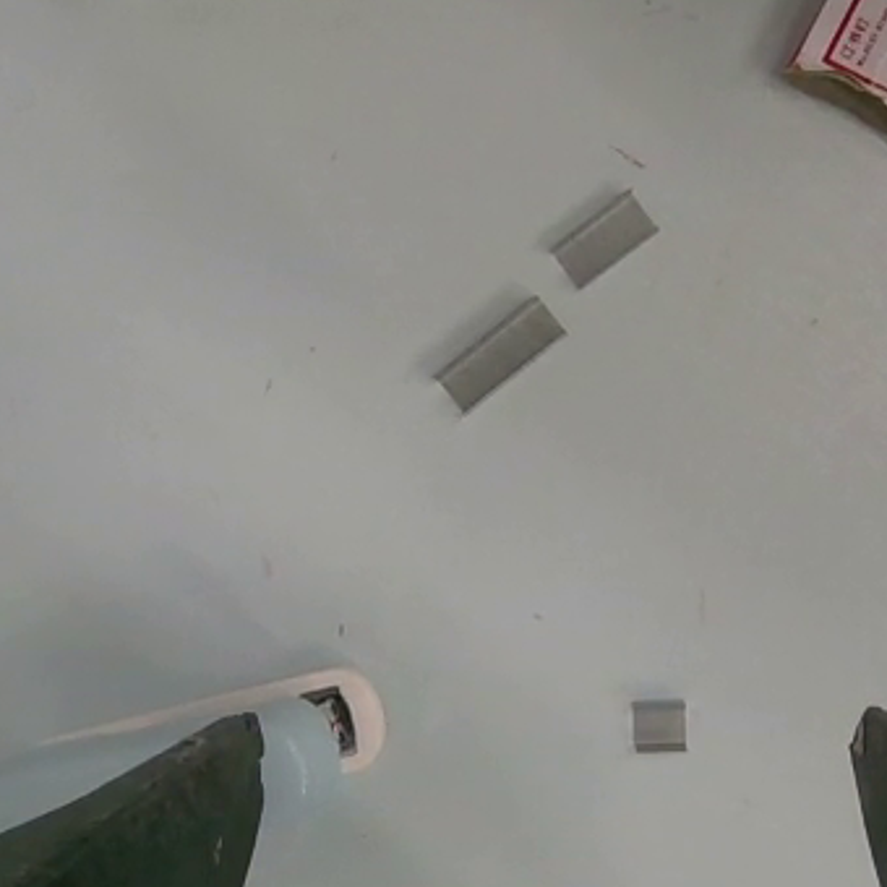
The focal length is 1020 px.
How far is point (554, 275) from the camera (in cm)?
27.3
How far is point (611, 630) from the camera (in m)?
0.283
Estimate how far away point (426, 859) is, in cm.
29.2
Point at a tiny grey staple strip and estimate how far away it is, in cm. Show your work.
Position in the image: (520, 337)
Edges: (450, 394), (550, 314)
Size in the image = √((550 - 450)² + (394 - 314)²) = 128 px
Real size ≈ 3.4 cm
Distance from the camera = focal length · real size / size in the image = 1020 · 3.4 / 128 = 27.1 cm
